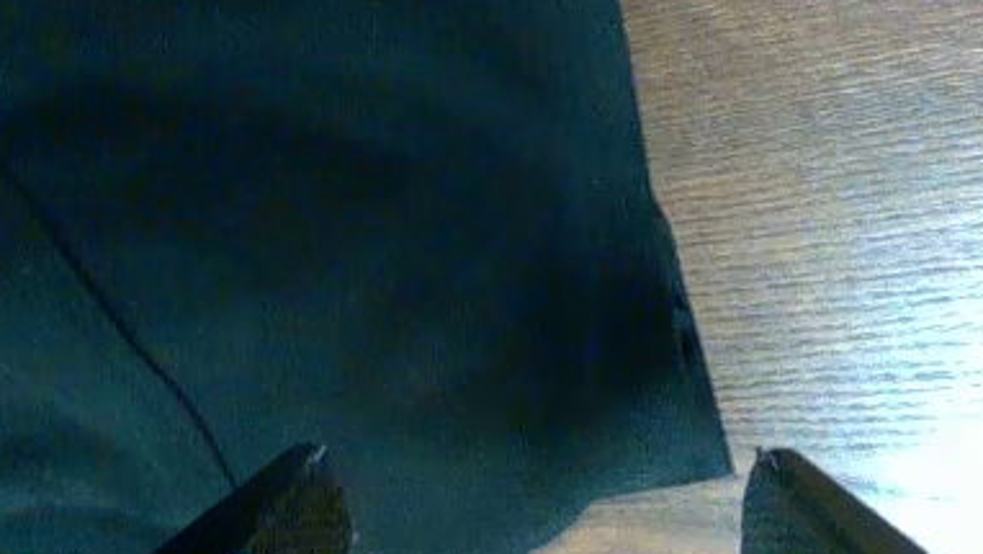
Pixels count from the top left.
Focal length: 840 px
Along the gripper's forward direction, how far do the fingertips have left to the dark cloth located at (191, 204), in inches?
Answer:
3.5 in
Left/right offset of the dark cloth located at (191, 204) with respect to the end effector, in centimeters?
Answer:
left by 7.6 cm
